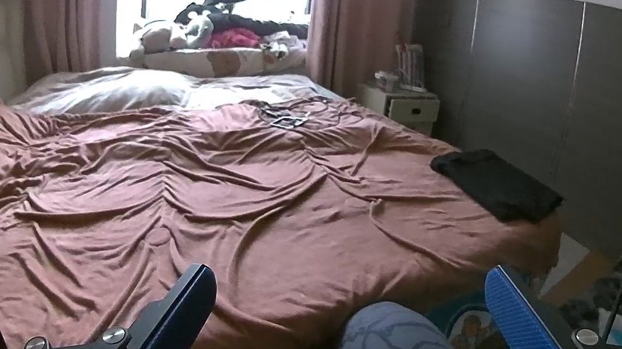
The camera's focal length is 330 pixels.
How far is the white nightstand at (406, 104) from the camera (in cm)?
206.3
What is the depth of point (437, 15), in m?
1.896
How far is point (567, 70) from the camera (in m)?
1.223
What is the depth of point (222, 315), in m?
0.327
